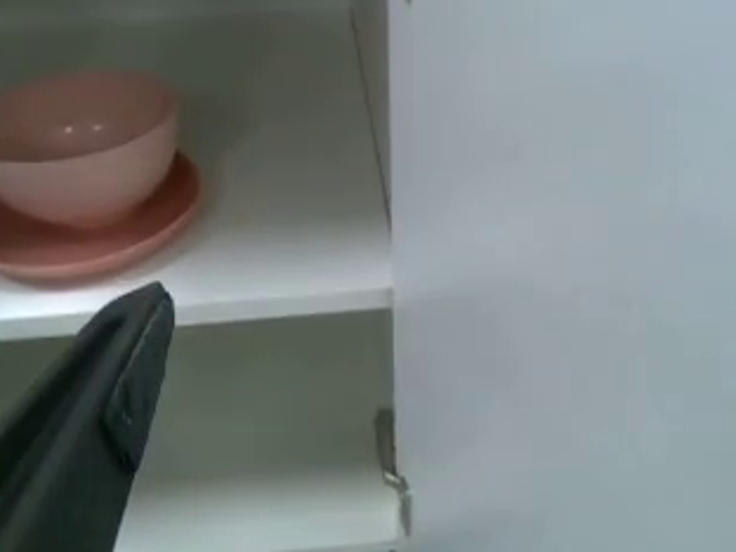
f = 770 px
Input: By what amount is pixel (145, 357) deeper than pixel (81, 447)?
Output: ~0.024 m.
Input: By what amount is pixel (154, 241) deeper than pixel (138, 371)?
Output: ~0.429 m.
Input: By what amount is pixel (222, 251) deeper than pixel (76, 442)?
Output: ~0.457 m.
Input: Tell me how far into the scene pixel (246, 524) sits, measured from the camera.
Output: ~0.645 m.
